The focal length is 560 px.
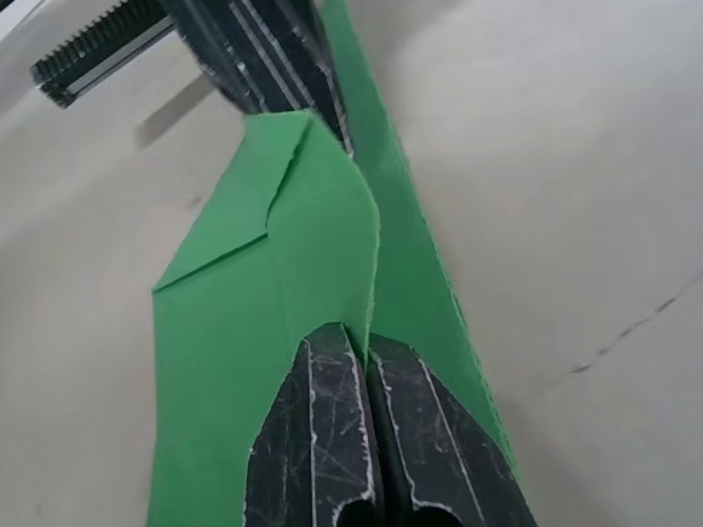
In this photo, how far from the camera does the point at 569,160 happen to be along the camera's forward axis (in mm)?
106

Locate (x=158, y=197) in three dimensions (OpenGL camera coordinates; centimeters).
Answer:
(-5.6, 1.9, -15.9)

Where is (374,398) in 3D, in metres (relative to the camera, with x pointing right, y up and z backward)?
(0.003, -0.018, -0.075)

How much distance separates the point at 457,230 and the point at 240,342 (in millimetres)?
50

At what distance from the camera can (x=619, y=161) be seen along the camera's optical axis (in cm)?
10.2

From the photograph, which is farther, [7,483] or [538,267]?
[7,483]

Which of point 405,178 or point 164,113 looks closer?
point 405,178

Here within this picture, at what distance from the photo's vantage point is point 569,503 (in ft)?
0.27

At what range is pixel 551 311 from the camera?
0.10 m

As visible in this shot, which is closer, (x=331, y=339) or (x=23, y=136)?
(x=331, y=339)

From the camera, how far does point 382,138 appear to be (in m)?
0.13

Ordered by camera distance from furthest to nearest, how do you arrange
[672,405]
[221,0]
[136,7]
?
1. [136,7]
2. [221,0]
3. [672,405]

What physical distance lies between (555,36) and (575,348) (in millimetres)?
68

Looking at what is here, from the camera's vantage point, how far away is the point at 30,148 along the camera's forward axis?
0.684 ft

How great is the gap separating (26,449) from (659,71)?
16.5 cm

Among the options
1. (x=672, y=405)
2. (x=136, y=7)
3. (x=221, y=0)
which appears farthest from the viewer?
(x=136, y=7)

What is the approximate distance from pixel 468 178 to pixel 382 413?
0.06 meters

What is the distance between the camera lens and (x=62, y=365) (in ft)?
0.47

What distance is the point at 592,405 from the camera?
0.09 m

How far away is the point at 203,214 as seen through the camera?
146 mm

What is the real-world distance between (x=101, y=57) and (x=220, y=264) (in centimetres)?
8.5

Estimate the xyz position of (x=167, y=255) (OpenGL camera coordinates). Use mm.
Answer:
(-49, 2, -145)

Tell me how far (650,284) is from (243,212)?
3.48 inches
